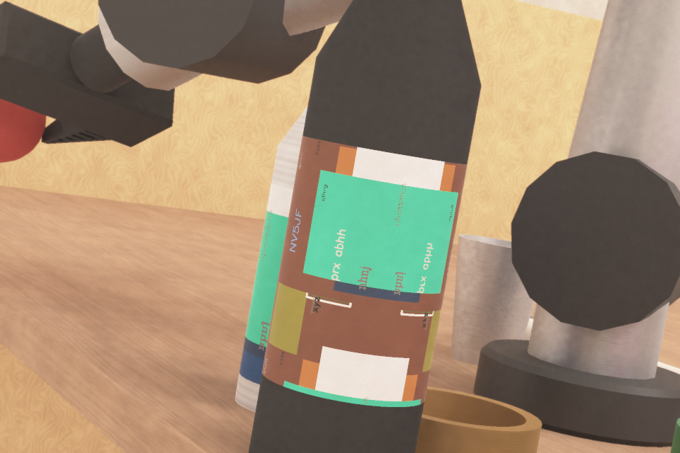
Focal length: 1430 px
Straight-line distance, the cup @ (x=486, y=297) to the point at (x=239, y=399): 305 millimetres.
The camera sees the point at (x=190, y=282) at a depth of 1211 millimetres.
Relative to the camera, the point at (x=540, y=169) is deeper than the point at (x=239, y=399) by 1383 millimetres.
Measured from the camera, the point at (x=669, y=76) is 842 millimetres away.
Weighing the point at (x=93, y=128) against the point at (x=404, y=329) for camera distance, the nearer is the point at (x=404, y=329).
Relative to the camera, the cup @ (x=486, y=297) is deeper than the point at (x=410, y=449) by 379 millimetres.
